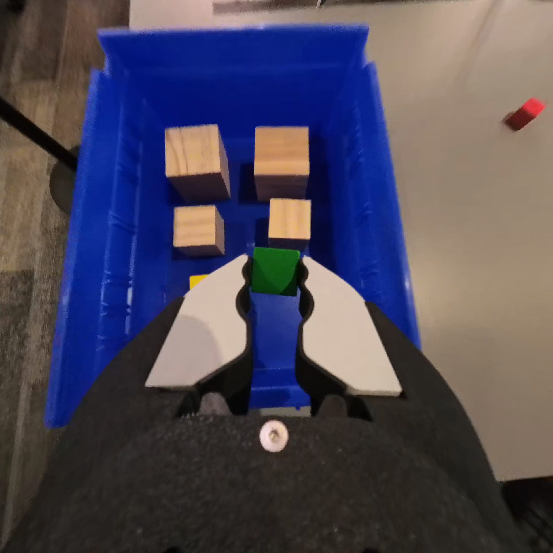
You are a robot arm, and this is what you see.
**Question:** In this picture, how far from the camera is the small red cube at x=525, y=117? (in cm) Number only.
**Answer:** 26.9

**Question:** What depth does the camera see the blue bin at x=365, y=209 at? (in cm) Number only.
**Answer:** 18.6

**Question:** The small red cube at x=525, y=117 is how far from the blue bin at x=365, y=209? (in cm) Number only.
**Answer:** 26.7

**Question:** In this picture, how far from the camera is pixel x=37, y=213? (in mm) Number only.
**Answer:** 1056

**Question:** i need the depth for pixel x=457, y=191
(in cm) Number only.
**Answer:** 26.8

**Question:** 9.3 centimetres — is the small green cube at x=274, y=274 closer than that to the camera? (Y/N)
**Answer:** N

